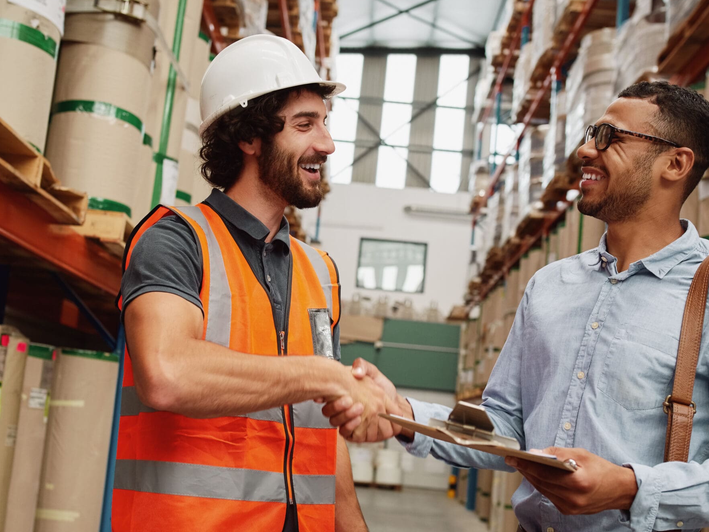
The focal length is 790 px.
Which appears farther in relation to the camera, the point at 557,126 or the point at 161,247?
the point at 557,126

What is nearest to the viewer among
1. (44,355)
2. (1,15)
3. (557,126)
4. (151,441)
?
(151,441)

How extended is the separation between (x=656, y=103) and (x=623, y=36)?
424 centimetres

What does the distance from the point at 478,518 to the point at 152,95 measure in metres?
9.25

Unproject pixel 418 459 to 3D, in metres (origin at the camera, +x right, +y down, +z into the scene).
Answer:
(1.39, 4.19, 16.93)

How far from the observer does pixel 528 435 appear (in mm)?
1860

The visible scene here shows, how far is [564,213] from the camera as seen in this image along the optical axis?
7558mm

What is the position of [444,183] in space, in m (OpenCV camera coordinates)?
(2.38, -2.18, 21.05)

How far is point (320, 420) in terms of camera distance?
1.85 metres

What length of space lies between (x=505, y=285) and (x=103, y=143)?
7.37m

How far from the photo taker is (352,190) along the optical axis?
19.8m

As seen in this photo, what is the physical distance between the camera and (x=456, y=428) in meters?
1.43

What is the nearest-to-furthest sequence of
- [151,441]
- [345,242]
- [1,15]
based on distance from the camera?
[151,441], [1,15], [345,242]

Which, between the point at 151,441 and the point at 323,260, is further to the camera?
the point at 323,260

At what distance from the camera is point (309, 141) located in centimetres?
211

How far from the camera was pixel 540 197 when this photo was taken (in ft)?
26.1

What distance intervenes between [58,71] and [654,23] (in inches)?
154

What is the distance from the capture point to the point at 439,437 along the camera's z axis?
4.69 ft

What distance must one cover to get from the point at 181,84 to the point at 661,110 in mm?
3125

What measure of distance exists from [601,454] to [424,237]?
59.2 feet

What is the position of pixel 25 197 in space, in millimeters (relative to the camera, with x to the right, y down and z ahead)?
(-1243, -259, 2963)

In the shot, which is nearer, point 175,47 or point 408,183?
point 175,47

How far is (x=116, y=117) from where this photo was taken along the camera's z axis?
3445mm
